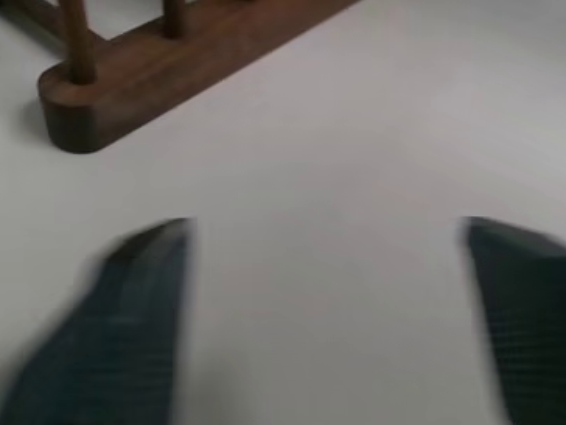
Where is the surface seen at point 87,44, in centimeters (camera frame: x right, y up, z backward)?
(-5.7, 4.9, -17.7)

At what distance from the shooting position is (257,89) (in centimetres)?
21.9

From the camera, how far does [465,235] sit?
0.105 m

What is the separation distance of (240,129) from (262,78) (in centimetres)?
2.9

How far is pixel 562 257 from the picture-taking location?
8.2 centimetres

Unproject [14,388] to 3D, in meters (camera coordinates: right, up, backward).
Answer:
(-0.029, -0.019, -0.065)

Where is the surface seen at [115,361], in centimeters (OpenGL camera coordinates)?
(-1.8, -1.6, -6.7)

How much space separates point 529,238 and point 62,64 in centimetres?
15.2

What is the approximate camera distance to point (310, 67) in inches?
9.06

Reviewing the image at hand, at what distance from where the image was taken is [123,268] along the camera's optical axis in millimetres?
80

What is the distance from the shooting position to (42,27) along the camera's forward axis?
0.221 m

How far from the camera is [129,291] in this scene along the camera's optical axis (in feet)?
0.244

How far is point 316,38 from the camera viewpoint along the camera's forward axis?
9.59 inches

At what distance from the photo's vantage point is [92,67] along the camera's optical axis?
18.2 cm
